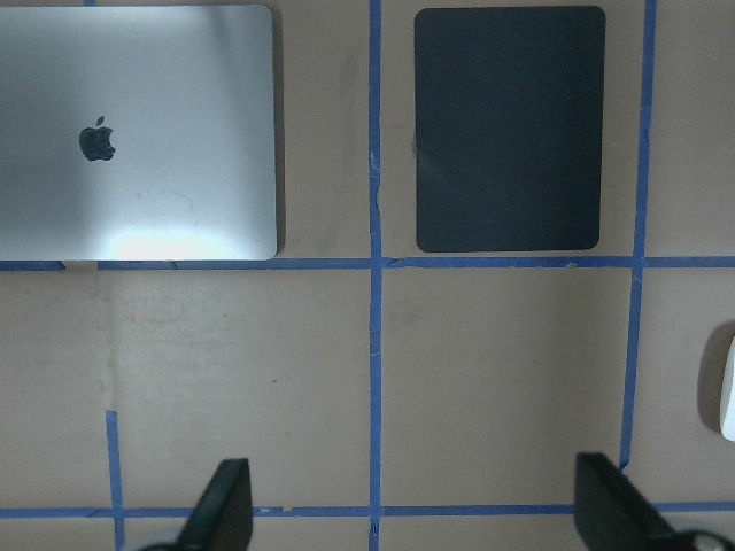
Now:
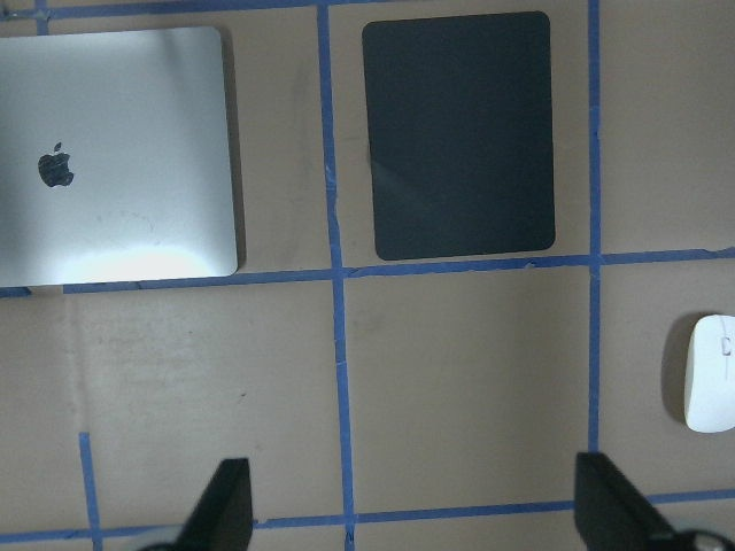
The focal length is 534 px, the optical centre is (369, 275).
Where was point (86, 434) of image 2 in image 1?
[114, 413]
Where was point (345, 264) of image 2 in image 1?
[384, 254]
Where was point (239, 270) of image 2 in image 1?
[277, 255]
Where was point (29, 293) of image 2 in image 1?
[63, 267]
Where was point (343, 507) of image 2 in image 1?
[370, 499]
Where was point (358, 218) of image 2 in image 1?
[401, 208]
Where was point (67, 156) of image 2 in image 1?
[109, 131]
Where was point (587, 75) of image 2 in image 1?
[641, 73]
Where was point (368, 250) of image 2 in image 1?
[408, 241]
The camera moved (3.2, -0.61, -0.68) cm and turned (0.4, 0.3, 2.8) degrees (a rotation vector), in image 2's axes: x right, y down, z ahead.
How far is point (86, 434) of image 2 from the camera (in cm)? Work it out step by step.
Same point in image 1: (114, 413)
Lens distortion: small
Without the rotation = (114, 413) rotated by (-0.4, -0.3, -2.8) degrees = (117, 430)
Disparity in x = 117 - 86 = 31 px
Pixels from centre = 117 - 369 = -252 px
Depth = (focal length × move right - pixels from centre × move ahead) / disparity = (534 × 3.2 - (-252) × (-0.68)) / 31 = (1708.8 - 171.36) / 31 = 1537.44 / 31 = 49.6 cm
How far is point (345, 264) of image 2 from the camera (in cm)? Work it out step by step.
Same point in image 1: (384, 254)
Lens distortion: small
Without the rotation = (384, 254) rotated by (-0.4, -0.3, -2.8) degrees = (380, 257)
Disparity in x = 380 - 345 = 35 px
Pixels from centre = 380 - 369 = 11 px
Depth = (focal length × move right - pixels from centre × move ahead) / disparity = (534 × 3.2 - 11 × (-0.68)) / 35 = (1708.8 - (-7.48)) / 35 = 1716.28 / 35 = 49.0 cm
